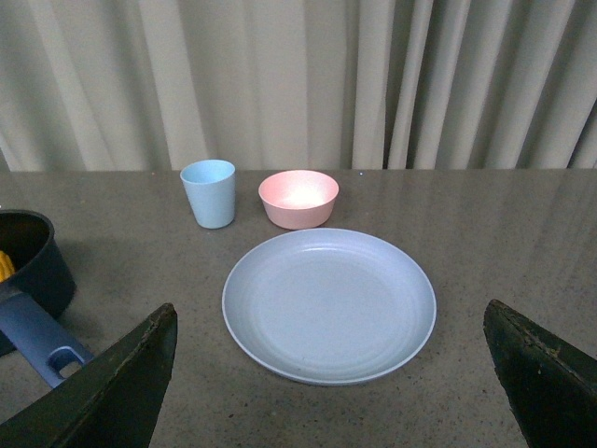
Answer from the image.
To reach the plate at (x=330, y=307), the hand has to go right.
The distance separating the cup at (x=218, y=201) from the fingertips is 43 cm.
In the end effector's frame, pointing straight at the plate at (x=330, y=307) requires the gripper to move down.
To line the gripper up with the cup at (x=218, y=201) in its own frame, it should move 12 cm left and 16 cm down.
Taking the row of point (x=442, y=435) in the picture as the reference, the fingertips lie above it.
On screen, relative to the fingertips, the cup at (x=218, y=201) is higher.
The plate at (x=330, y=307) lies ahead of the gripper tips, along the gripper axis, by 23 cm.
